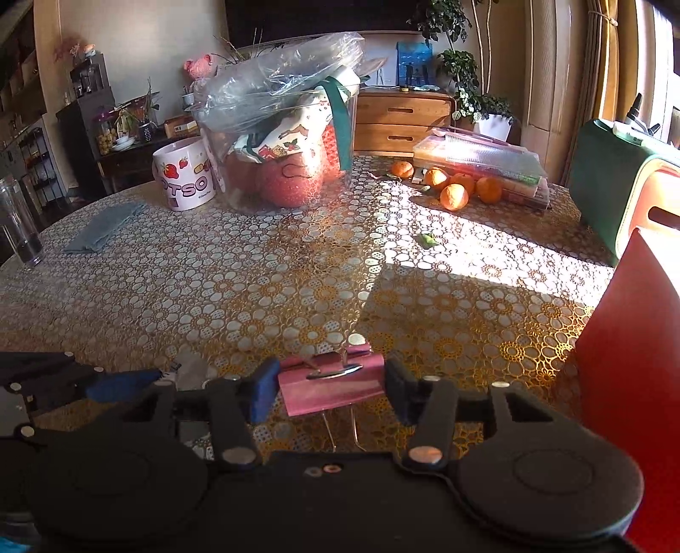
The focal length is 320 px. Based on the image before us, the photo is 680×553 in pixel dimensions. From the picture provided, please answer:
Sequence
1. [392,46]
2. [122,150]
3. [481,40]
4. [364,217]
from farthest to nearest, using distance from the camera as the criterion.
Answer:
[122,150]
[392,46]
[481,40]
[364,217]

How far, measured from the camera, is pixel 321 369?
12.8 cm

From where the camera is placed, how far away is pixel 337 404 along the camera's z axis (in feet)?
0.42

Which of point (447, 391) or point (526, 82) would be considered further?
point (526, 82)

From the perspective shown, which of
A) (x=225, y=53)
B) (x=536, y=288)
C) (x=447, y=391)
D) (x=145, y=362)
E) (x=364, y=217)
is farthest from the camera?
(x=225, y=53)

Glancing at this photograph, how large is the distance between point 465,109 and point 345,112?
1298 millimetres

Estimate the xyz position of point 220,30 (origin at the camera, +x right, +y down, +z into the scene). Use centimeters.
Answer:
(-71.3, -163.2, 138.9)

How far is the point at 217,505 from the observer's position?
0.04m

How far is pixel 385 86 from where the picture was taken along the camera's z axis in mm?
1463

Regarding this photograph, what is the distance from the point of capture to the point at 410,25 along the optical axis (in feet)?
3.83

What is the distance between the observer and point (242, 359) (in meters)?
0.21

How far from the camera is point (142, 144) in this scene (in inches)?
66.52

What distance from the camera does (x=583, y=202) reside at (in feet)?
0.93

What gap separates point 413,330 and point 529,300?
0.11 metres

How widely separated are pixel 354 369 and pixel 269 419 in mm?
84

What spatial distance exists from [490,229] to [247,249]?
26.7 centimetres

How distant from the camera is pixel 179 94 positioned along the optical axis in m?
1.72

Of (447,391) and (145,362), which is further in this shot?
(145,362)

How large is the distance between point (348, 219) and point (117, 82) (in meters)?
2.70

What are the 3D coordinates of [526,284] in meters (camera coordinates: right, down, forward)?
(0.174, -0.005, 0.248)

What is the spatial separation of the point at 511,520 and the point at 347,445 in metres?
0.14

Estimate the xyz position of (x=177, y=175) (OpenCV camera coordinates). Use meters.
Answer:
(-0.217, -0.159, 0.382)
